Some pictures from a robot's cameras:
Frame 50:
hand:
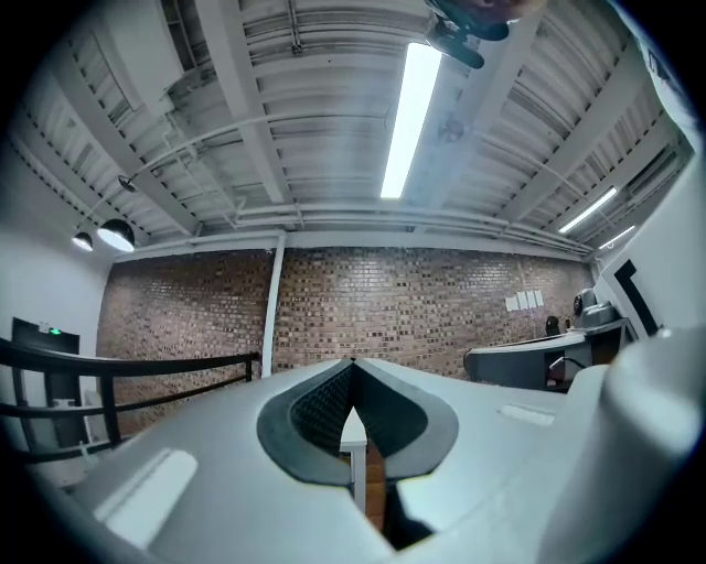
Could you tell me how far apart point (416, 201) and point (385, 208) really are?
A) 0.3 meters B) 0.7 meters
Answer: B
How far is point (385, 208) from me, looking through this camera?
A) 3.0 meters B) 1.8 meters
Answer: B
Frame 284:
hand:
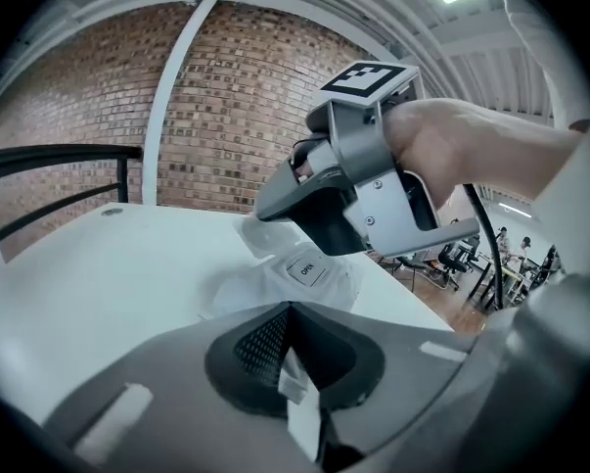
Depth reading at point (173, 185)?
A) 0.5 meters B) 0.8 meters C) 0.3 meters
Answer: B
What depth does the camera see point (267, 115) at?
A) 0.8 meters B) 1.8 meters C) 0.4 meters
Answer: A
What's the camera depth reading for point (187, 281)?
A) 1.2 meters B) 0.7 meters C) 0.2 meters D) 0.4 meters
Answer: C
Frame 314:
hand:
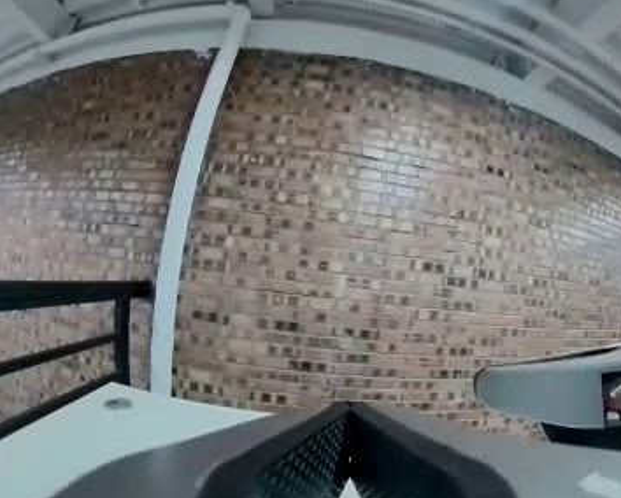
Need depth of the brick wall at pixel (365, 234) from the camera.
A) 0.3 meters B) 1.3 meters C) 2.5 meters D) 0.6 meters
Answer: B
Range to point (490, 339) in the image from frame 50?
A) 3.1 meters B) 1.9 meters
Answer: B
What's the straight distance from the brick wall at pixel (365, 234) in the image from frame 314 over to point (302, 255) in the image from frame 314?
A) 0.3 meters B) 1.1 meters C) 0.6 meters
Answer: A
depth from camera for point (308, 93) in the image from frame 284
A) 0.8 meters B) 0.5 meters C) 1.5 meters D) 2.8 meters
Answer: A
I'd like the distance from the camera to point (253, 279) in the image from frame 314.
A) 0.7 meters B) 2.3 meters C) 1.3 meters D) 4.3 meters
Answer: C
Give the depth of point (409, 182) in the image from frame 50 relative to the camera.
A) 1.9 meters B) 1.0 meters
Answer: A
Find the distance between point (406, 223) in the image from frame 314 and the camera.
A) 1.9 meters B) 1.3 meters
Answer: B
